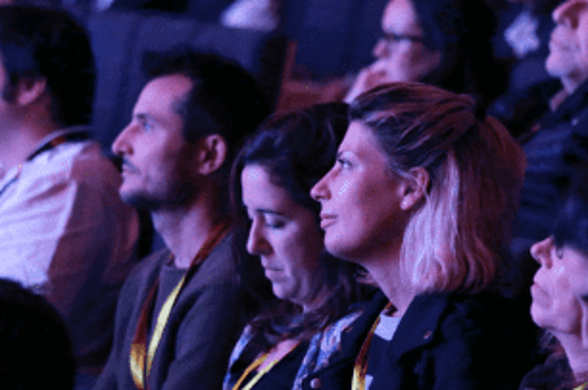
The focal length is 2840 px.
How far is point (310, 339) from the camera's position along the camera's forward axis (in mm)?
3688

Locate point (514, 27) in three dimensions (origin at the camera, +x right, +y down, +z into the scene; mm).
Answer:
(560, -426, 7214)

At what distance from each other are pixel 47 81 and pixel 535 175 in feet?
3.03

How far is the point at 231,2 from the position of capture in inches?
363

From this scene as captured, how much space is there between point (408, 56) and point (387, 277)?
2.30m

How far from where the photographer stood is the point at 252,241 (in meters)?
3.72

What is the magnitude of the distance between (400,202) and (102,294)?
143 cm

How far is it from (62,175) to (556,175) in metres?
0.95

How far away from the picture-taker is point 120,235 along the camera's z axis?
4.80 m

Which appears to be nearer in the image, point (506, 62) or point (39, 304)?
point (39, 304)

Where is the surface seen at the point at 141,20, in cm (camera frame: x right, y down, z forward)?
(-38, -43, 707)

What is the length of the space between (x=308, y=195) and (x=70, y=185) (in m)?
1.09

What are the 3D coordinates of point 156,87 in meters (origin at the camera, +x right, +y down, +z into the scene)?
(-0.21, -0.16, 4.34)

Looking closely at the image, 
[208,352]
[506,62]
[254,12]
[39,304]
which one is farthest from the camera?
[254,12]

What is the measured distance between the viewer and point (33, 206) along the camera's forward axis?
4.64m

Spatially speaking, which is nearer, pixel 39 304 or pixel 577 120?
pixel 39 304

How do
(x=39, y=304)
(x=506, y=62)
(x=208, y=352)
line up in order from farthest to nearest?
(x=506, y=62) → (x=208, y=352) → (x=39, y=304)

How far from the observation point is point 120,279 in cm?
478

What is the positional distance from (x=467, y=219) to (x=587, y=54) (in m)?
1.95

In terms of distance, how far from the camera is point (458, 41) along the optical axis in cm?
575

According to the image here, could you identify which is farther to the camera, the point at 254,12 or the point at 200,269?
the point at 254,12

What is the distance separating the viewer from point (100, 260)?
474 centimetres

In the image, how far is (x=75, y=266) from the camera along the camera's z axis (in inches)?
183
